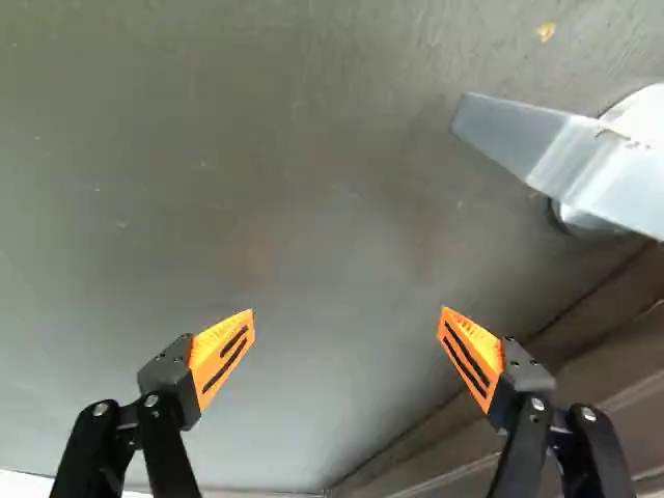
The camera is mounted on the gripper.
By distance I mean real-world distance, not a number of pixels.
Please determine how far apart point 206,342 and point 522,398 are. 15.8 centimetres
Please determine how far apart point 113,442 and point 177,404 are. 2.5 centimetres
Please determine how far apart point 574,441 and point 175,367 are. 17.2 centimetres
What's the depth to point 574,441? 9.6 centimetres
Which one is less deep in the scene, point 206,342 or point 177,404? Point 177,404
If I'm looking through this camera, how far away is point 113,442? 9.7 centimetres
Checking: how far is point 569,475 from my camera right now? 9.5 centimetres
Estimate the distance between the camera and point 175,367. 11.2 centimetres
